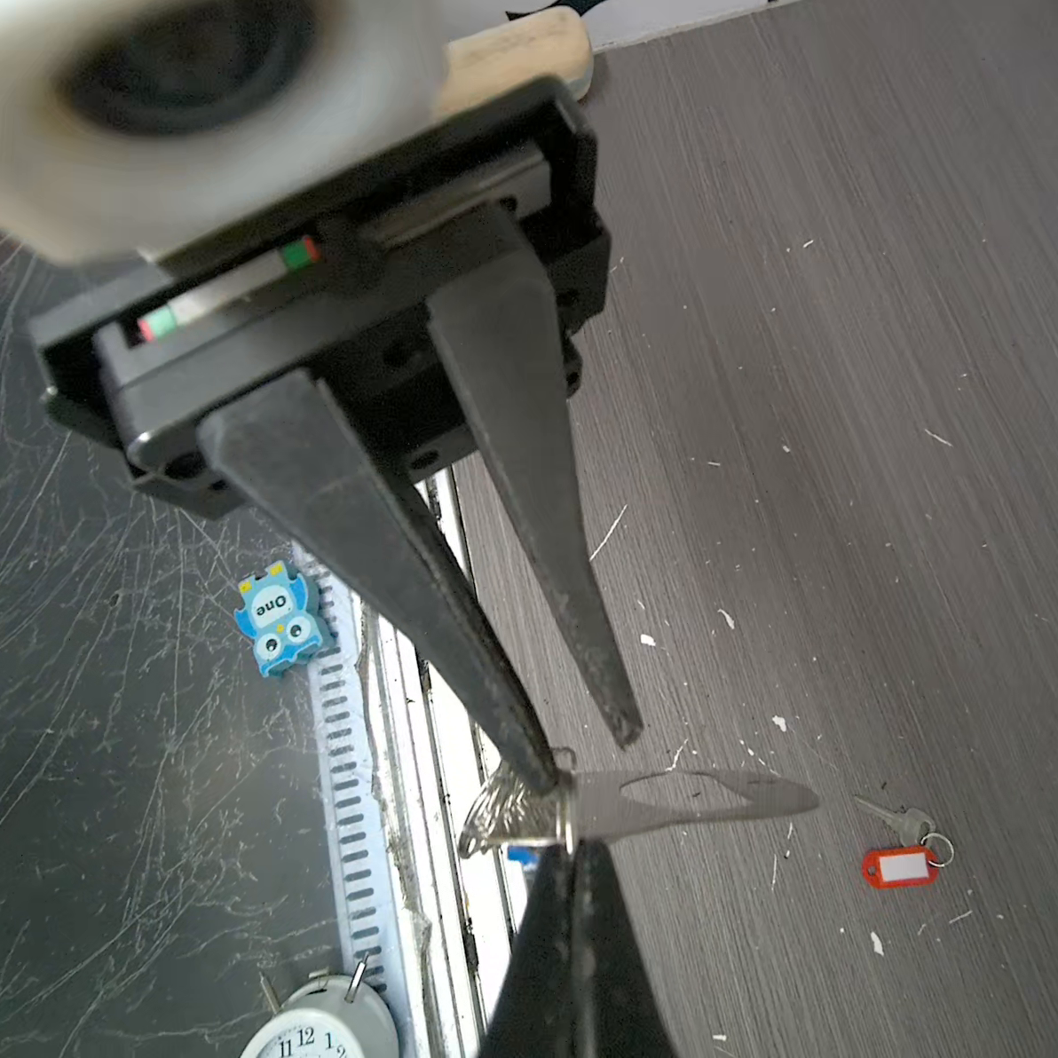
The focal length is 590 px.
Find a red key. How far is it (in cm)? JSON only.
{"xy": [899, 867], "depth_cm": 38.9}
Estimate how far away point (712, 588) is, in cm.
44.1
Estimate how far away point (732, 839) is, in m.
0.399
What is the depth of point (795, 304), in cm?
49.5
